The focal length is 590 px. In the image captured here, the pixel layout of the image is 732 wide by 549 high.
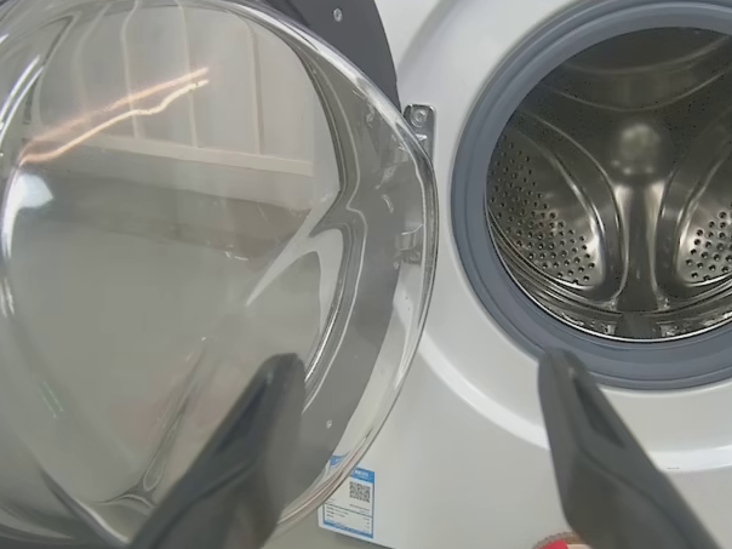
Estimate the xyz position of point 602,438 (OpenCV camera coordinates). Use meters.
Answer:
(0.032, 0.022, 0.076)

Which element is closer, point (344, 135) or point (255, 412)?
point (255, 412)

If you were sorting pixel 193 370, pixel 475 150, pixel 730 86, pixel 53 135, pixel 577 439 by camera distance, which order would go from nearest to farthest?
pixel 577 439
pixel 53 135
pixel 193 370
pixel 475 150
pixel 730 86

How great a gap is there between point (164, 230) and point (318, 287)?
11.9cm

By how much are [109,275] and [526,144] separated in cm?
70.6

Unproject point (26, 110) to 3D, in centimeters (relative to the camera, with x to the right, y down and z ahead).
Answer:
(-13.0, -6.3, 24.2)

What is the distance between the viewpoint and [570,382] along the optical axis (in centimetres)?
8.8

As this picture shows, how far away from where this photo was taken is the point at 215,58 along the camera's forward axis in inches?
11.75

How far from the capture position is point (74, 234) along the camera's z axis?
0.871 ft

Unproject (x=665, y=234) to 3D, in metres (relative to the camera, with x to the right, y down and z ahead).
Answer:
(0.435, -0.057, 0.816)

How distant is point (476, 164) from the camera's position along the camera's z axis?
520mm

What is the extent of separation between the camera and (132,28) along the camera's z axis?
267 mm

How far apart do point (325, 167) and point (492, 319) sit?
27.3cm

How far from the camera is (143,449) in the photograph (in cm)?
30.8

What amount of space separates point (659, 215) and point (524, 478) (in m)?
0.452

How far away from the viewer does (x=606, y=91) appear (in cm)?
77.6

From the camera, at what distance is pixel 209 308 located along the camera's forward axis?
0.332m

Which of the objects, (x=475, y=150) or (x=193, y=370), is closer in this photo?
(x=193, y=370)

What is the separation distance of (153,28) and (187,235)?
0.317 ft

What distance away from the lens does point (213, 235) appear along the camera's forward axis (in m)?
0.324

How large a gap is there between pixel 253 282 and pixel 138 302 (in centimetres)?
7.5

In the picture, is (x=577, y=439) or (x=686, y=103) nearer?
(x=577, y=439)

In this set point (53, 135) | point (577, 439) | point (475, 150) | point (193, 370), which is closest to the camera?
point (577, 439)
